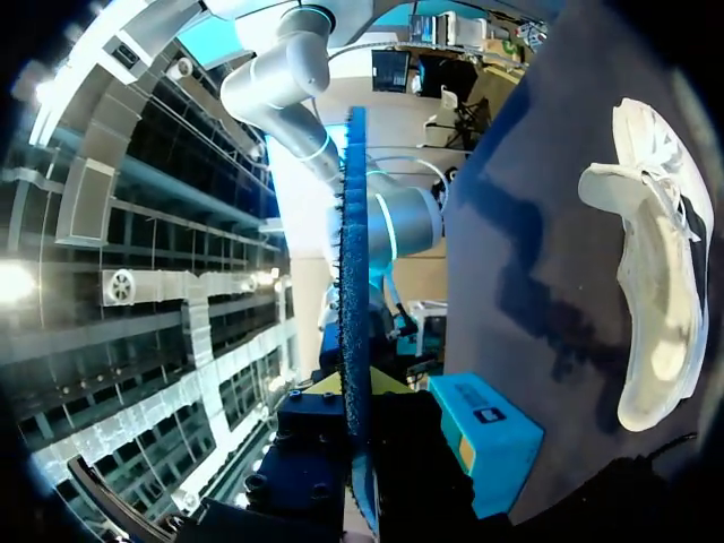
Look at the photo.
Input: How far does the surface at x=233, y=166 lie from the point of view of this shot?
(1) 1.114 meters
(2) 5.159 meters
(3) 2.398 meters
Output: 2
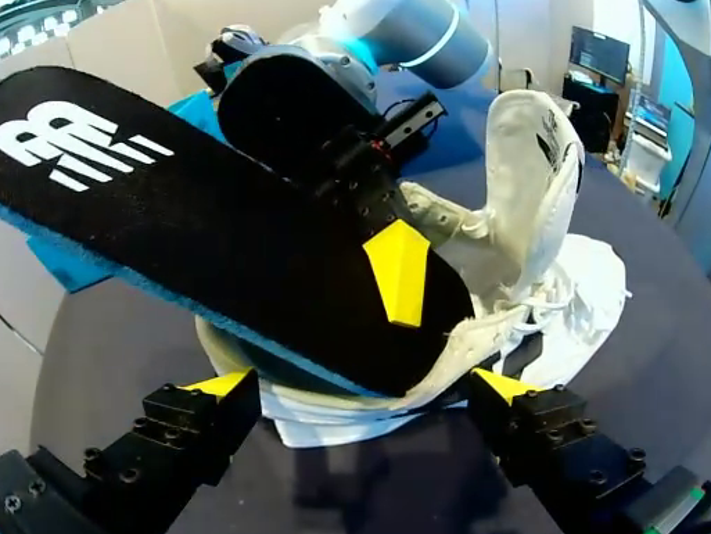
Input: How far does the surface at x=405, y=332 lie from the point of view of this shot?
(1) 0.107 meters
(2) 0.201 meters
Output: 1
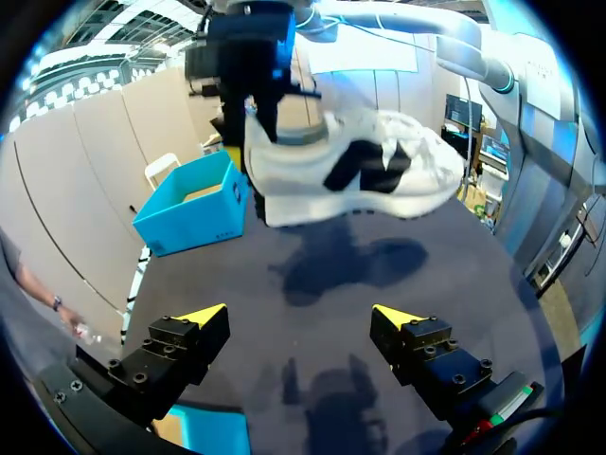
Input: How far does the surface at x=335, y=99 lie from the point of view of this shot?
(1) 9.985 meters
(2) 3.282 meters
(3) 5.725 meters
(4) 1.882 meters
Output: 4
